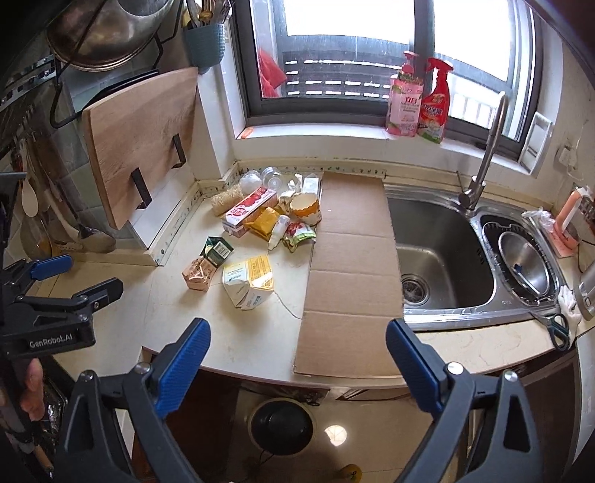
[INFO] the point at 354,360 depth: 29 cm.
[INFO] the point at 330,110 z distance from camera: 61 cm.
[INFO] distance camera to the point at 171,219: 48 cm.
